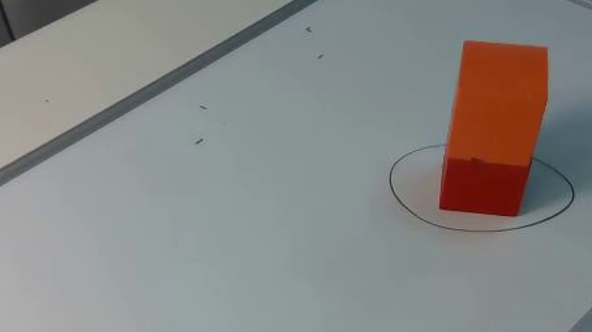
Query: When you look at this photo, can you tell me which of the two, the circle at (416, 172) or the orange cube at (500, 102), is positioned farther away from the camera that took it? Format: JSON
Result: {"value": "circle"}
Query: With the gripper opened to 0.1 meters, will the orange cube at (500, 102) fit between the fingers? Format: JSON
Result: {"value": true}
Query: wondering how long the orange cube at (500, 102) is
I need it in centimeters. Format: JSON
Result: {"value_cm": 10.7}
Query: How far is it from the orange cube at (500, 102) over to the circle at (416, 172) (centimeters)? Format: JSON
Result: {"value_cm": 11.0}
